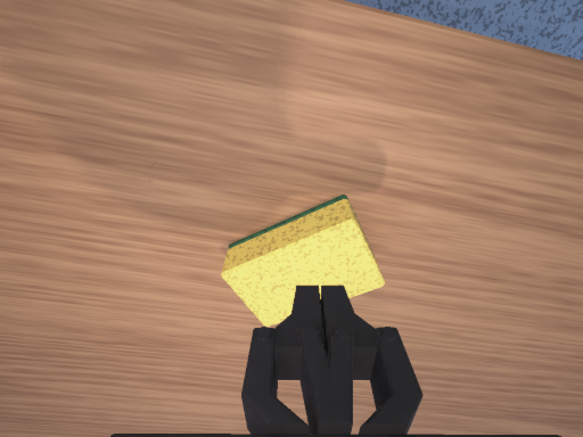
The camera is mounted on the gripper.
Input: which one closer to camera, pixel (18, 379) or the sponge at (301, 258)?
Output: Looks like the sponge at (301, 258).
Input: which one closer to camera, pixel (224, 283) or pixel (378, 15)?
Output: Looks like pixel (378, 15).
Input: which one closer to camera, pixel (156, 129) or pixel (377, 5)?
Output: Looks like pixel (156, 129).
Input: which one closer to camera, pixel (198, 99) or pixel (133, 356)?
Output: Looks like pixel (198, 99).
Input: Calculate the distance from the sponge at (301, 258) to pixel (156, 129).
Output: Roughly 133 mm in a straight line.
